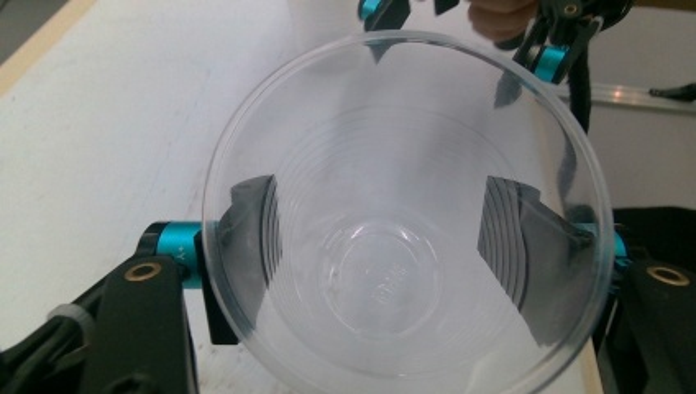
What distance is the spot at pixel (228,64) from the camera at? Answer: 0.371 m
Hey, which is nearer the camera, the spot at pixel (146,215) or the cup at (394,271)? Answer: the cup at (394,271)
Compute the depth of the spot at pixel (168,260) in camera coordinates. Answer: 0.073 m
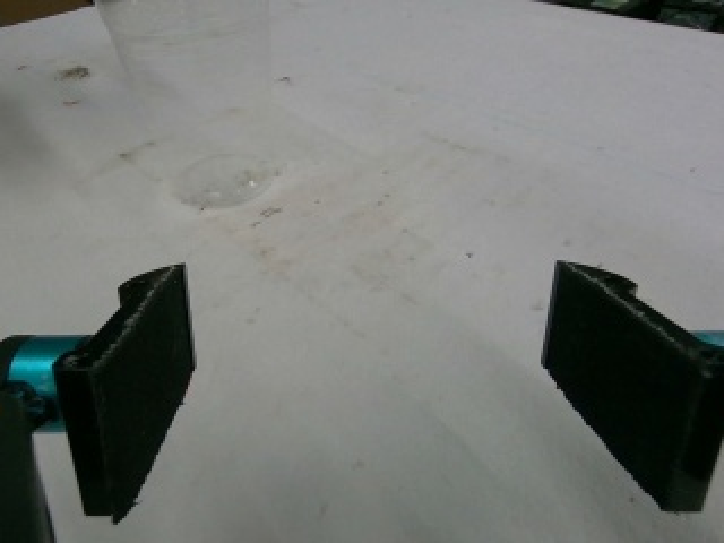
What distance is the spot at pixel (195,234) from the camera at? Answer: 0.197 m
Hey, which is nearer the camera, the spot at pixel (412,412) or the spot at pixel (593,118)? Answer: the spot at pixel (412,412)
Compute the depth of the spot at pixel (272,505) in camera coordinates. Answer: 0.119 m
